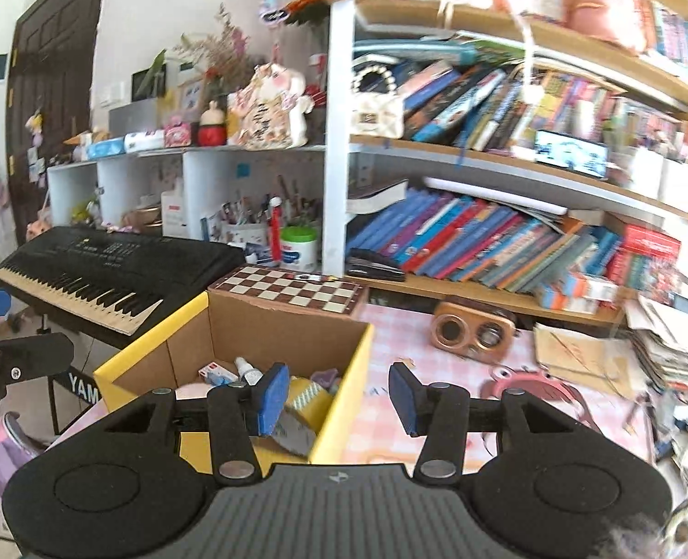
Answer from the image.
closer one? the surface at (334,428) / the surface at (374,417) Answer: the surface at (334,428)
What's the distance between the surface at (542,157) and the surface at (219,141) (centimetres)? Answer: 70.4 centimeters
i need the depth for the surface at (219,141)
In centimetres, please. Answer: 72.5 centimeters
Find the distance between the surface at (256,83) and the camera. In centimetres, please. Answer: 58.6 centimeters
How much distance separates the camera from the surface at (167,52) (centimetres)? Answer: 88.0 centimeters
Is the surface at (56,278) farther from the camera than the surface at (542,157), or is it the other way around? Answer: the surface at (56,278)
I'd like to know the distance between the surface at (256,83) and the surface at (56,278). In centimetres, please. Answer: 70.6 centimeters
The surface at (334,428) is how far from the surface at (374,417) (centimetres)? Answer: 15.2 centimeters
